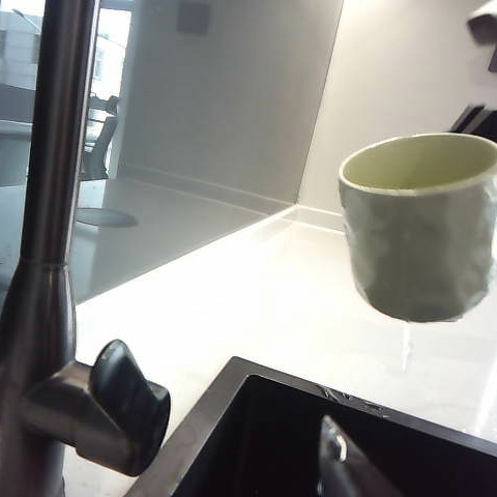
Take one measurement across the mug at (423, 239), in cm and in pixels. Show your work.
True size: about 12.2 cm
Edges: (421, 134), (426, 322)
Apparent size = sqrt((426 - 421)^2 + (322 - 134)^2) = 188 px
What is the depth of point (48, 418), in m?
0.233
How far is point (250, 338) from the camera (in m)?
0.531
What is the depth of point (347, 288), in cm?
81.7
